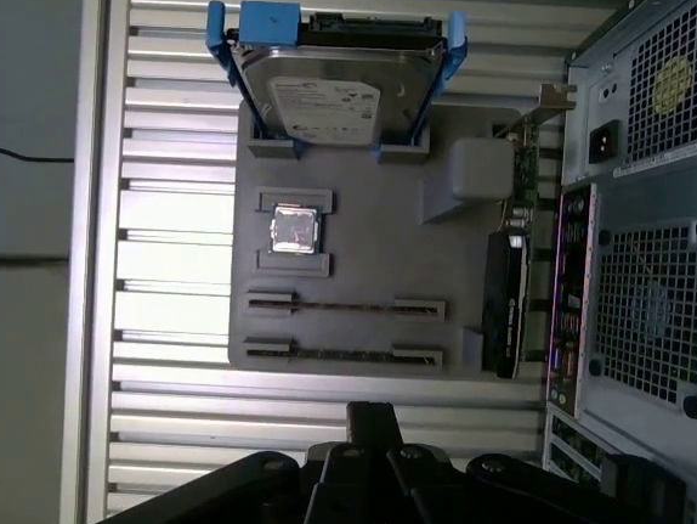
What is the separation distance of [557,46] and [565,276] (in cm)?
18.0

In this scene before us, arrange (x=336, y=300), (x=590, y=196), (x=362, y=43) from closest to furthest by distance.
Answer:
(x=362, y=43)
(x=590, y=196)
(x=336, y=300)

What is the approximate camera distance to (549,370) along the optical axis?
1.180 ft

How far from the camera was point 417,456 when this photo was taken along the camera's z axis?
4.51 inches

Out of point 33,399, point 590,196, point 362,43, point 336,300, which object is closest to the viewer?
point 362,43

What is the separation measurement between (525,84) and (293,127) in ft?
0.621

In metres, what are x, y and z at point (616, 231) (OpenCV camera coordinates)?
(0.161, -0.018, 0.291)

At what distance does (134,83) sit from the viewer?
0.371 metres

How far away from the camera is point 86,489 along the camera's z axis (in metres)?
0.365

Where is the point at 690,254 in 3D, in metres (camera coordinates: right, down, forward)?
(0.163, -0.003, 0.230)

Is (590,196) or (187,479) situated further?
(187,479)

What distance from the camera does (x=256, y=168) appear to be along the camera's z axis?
36.2 centimetres

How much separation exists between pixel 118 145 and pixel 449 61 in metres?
0.267

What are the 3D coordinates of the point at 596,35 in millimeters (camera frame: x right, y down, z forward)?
(168, -153, 328)

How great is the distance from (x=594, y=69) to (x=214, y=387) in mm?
370

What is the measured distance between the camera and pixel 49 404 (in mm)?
1149

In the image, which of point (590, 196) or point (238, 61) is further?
point (590, 196)

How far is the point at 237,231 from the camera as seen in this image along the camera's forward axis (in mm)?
361

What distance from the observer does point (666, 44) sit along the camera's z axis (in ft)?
0.919

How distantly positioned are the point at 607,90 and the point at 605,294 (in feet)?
0.482

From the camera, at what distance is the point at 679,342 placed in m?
0.232

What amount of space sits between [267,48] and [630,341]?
24.5cm

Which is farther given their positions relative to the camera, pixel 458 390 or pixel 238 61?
pixel 458 390
